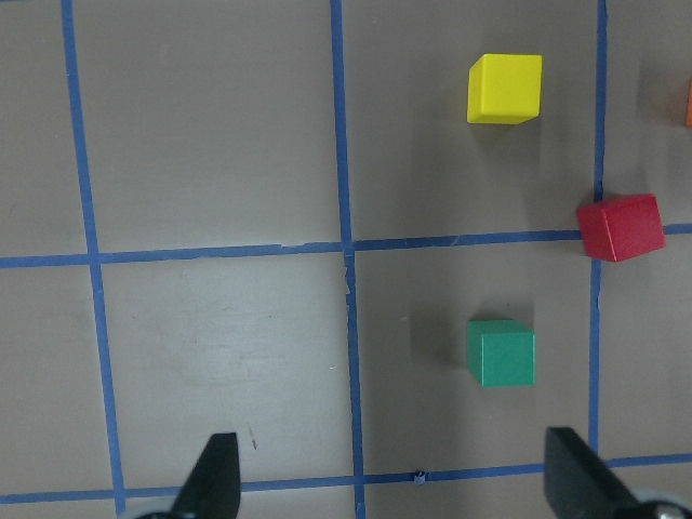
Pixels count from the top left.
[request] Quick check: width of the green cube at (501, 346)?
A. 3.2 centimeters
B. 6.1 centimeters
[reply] B
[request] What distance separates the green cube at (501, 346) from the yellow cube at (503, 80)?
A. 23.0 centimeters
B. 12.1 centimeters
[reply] A
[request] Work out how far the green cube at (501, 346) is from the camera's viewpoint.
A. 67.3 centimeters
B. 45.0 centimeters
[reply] B
